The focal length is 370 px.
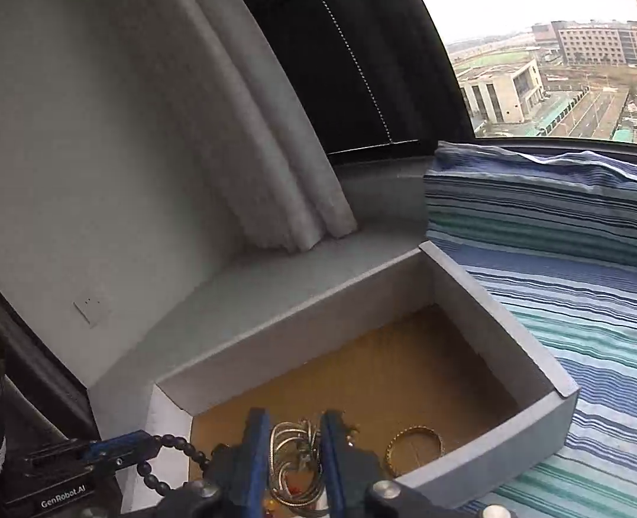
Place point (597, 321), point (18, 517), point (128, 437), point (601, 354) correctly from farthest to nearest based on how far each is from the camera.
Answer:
point (597, 321) → point (601, 354) → point (128, 437) → point (18, 517)

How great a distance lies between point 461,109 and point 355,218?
1.206 feet

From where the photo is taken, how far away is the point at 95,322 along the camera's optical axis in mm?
832

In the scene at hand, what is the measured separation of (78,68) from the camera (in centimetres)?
72.3

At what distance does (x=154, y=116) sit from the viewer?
0.884 meters

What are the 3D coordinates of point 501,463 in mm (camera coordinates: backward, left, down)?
(-251, -165, 169)

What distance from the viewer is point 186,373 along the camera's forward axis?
1.669ft

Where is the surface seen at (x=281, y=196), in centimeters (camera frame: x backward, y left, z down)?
(-83.5, 8.3, -14.5)

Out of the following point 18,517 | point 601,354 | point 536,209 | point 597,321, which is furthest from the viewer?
point 536,209

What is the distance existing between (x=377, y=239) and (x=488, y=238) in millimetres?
258

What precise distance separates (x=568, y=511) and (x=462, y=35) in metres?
0.782

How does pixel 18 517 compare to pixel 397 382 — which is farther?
pixel 397 382

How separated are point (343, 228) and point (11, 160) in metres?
0.867

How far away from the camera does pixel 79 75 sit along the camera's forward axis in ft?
2.394

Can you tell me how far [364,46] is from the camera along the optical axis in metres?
0.718

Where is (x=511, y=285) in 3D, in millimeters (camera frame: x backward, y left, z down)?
(-506, -298, 29)

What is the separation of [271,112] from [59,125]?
555mm

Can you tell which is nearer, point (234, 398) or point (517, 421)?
point (517, 421)

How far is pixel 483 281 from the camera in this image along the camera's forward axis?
1.764 feet

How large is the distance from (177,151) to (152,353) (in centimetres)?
55.6

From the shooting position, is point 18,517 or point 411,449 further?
point 411,449

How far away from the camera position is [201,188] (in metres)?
1.002

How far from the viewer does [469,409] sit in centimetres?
36.6
